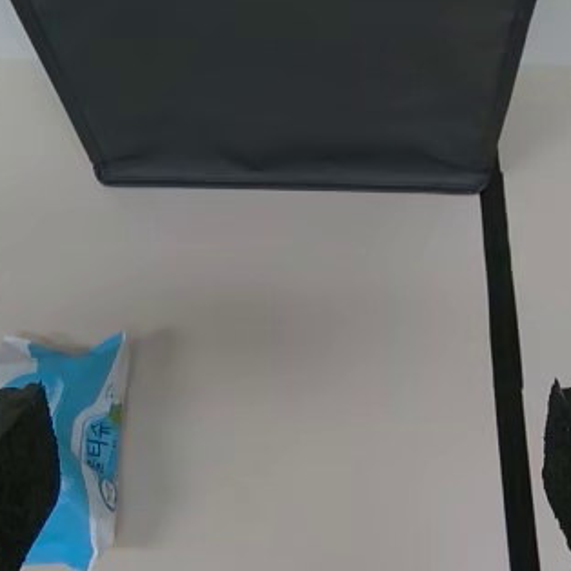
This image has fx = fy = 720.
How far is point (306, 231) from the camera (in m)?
0.524
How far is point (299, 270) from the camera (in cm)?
51.0
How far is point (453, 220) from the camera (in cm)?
53.2
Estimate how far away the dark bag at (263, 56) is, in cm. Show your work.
True span: about 29.3 cm
Opposite edges: (40, 56), (519, 56)
Apparent span = 519 - 40 = 479 px
Distance from the camera = focal length * true span / apparent span = 720 * 29.3 / 479 = 44.0 cm
